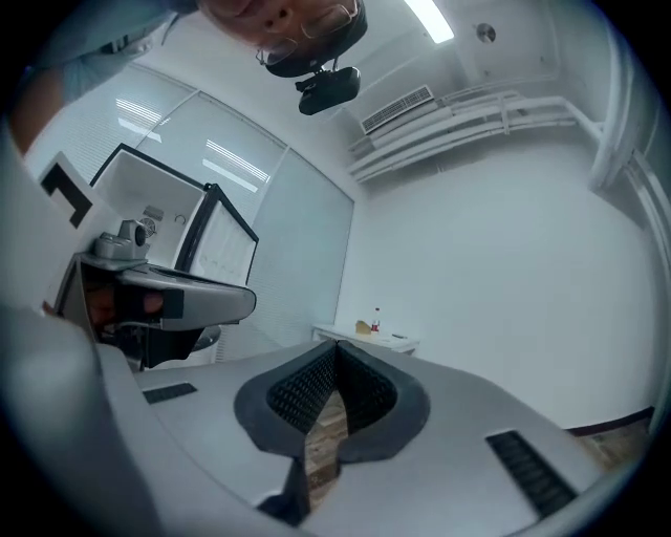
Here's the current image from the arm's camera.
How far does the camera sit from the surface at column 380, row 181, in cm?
227.7 cm
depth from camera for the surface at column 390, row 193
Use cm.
204.5 cm
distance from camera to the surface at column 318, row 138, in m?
1.689 m
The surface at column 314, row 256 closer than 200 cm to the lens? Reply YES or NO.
YES
